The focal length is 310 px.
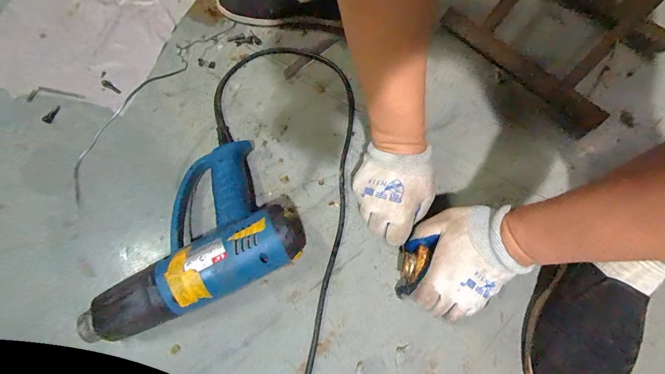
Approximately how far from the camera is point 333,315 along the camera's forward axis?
382mm

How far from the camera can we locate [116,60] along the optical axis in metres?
0.522

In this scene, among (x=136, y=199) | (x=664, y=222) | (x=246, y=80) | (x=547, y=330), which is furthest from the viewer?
(x=246, y=80)

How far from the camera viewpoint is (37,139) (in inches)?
18.07

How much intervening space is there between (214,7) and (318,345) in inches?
22.73

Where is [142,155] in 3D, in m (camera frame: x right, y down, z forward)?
(-0.274, -0.045, 0.453)

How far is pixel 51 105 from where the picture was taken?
47.8 centimetres

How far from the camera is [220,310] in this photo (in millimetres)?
380

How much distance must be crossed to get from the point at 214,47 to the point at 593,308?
0.637 metres

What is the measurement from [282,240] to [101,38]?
493mm

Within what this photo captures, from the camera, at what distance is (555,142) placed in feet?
1.605

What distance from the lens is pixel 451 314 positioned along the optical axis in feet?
1.148

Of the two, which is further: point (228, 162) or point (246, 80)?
point (246, 80)

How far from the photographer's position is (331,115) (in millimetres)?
488

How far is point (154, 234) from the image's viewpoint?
0.411m

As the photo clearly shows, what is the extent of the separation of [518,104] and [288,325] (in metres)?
0.487

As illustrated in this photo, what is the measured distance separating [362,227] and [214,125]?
26.9 centimetres

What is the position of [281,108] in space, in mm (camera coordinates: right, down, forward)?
(-80, -124, 495)

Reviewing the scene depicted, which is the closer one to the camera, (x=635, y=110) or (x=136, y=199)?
(x=136, y=199)

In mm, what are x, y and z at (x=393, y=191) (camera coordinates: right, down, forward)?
(67, 4, 345)

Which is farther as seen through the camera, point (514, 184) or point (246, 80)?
point (246, 80)

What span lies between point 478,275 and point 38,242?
0.537 meters

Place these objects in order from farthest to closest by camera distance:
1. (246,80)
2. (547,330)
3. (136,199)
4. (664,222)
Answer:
1. (246,80)
2. (136,199)
3. (547,330)
4. (664,222)
